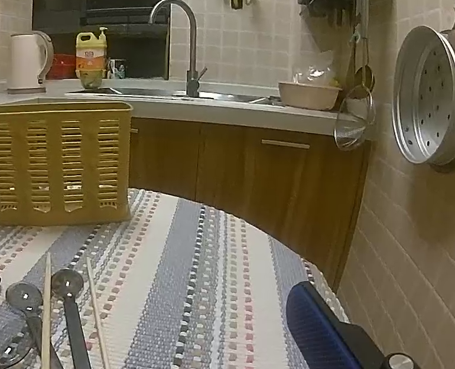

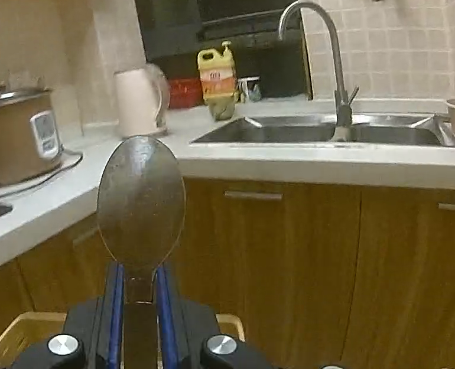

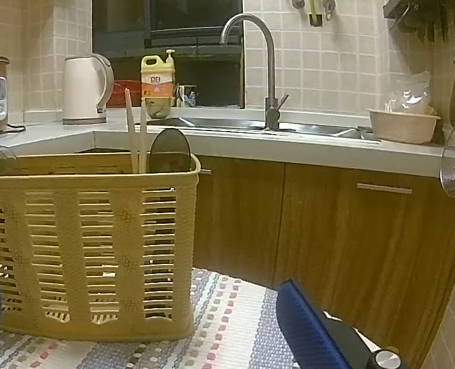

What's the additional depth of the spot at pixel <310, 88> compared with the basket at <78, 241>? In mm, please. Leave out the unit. 1122
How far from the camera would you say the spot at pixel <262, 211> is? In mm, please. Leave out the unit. 902
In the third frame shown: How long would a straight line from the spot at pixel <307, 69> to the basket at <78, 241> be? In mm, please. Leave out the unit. 1286
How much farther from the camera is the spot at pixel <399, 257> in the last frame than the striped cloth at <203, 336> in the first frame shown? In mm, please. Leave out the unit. 572
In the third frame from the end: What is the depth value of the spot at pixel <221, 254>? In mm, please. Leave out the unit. 414
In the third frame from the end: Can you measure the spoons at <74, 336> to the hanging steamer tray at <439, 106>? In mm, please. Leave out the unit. 749
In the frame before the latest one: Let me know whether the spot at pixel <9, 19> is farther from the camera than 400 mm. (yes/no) Yes.
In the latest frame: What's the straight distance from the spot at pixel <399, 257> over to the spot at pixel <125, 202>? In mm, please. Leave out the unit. 821
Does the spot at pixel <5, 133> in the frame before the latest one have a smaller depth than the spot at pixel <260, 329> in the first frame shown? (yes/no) No.
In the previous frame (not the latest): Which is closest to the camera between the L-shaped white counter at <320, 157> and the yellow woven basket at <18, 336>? yellow woven basket
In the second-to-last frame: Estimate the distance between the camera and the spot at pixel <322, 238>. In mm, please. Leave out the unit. 822
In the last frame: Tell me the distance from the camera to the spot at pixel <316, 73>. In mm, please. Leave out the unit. 1354
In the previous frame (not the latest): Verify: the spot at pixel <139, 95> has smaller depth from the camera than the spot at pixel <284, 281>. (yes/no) No.
